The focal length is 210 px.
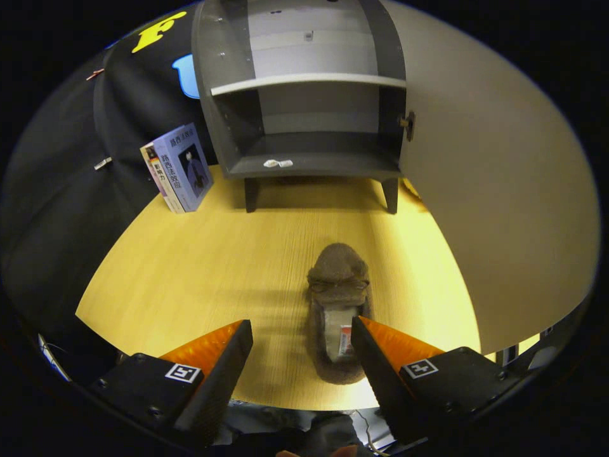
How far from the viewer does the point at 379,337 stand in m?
0.104

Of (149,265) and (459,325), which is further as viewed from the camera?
(149,265)

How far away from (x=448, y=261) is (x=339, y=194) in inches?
12.43

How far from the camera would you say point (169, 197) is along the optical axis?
1.585 ft

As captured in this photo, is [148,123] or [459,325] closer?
[459,325]

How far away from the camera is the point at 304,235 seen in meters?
0.419

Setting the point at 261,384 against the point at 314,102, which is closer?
the point at 261,384

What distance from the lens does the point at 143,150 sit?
366mm

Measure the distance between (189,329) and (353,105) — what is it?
73.6 centimetres

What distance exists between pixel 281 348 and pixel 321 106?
0.682m

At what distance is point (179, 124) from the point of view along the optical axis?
0.576 m

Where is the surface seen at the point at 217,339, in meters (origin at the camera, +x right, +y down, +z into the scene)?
(-0.052, 0.076, 0.100)

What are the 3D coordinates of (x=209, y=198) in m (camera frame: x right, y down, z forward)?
(-0.288, -0.105, 0.579)

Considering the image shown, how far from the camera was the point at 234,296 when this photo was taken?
318 mm

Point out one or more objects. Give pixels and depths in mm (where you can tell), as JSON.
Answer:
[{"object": "table", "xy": [195, 279], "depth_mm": 347}, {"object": "book", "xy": [179, 168], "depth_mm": 446}, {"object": "fuzzy brown shoe", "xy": [337, 304]}, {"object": "shoe cabinet", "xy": [302, 127], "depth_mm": 590}]

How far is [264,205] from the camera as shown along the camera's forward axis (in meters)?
0.508

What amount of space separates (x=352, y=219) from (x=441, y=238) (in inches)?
8.08

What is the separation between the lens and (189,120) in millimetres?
570
